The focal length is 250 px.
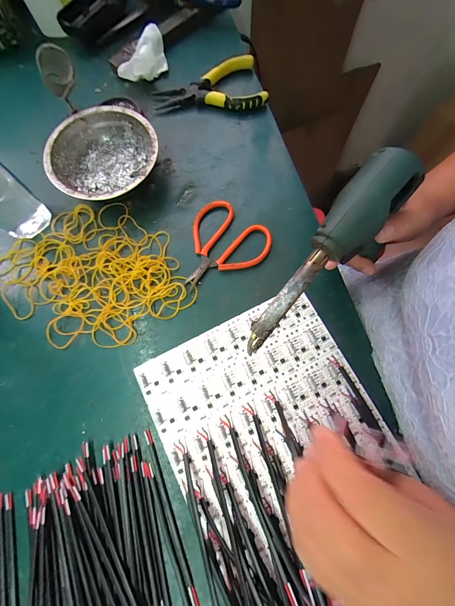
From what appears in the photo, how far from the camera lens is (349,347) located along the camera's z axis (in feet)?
0.887

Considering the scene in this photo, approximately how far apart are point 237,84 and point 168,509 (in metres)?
0.519

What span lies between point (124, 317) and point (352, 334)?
251 millimetres

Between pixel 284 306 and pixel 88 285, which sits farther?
pixel 88 285

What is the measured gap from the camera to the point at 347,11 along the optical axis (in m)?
0.477

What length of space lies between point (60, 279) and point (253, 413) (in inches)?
10.19

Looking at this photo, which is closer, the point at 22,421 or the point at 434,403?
the point at 434,403

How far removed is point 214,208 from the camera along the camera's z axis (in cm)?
31.3

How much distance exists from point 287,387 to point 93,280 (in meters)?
0.246

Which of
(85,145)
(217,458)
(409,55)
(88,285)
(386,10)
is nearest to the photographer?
(217,458)

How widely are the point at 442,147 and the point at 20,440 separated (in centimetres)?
109.2

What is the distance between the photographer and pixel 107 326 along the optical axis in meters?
0.275

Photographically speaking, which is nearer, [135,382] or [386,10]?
[135,382]

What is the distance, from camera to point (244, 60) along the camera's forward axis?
33.3 centimetres

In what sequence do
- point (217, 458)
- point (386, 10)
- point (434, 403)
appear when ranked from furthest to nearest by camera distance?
point (386, 10) > point (217, 458) > point (434, 403)

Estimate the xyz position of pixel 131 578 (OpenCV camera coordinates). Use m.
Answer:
(-0.081, 0.235, 0.215)

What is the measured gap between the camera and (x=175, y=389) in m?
0.261

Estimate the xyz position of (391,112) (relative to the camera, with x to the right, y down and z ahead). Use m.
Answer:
(0.487, -0.564, 0.750)

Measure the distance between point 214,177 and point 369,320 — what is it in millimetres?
255

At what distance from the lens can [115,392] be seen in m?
0.262

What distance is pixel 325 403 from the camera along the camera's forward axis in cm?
25.4

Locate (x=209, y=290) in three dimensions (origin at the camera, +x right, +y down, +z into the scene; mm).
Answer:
(-21, -14, 291)

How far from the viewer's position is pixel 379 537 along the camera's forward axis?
117 millimetres
